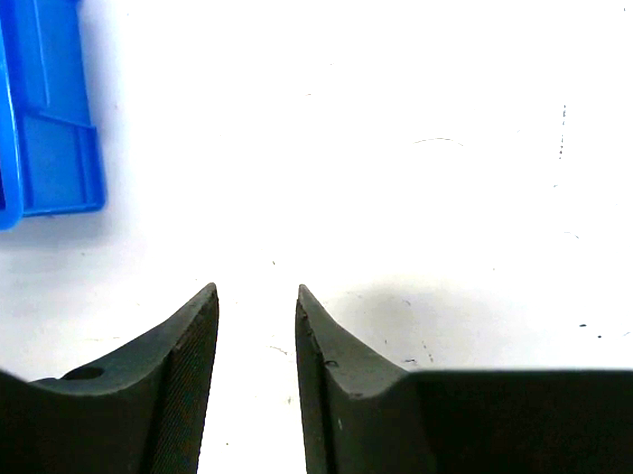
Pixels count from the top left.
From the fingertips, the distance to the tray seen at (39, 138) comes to 15.3 cm.
